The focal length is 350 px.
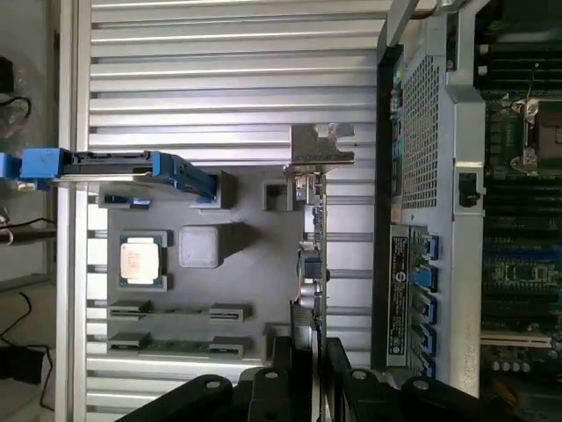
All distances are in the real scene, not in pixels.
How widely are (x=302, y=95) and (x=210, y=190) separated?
0.149 metres

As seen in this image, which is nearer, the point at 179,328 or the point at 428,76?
the point at 428,76

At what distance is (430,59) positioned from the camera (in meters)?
0.238

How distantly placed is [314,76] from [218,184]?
0.528 ft

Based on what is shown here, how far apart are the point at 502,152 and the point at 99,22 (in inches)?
18.21

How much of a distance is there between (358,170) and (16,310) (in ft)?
4.855

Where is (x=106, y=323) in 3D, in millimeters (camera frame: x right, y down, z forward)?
(-199, 124, 393)

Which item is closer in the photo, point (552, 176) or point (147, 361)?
point (552, 176)

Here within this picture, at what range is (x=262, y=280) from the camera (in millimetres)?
372

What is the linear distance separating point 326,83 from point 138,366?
1.239 ft

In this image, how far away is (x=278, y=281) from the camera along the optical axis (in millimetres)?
371

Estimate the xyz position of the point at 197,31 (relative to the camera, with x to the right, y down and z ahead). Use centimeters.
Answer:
(-9.4, -20.8, 38.7)

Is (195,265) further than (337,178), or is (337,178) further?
(337,178)

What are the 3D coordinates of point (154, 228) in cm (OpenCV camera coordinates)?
(-13.9, 1.4, 38.1)

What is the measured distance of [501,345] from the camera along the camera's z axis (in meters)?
0.332

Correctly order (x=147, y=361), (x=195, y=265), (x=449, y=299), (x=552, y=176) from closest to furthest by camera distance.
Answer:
(x=449, y=299) < (x=195, y=265) < (x=552, y=176) < (x=147, y=361)

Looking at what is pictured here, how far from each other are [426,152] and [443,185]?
4.4cm

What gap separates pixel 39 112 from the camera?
113.9 cm

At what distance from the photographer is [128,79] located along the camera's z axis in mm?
394

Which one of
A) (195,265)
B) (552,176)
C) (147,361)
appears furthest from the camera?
(147,361)

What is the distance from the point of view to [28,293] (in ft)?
4.263

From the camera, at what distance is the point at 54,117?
1182 mm

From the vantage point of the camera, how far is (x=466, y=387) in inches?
7.62
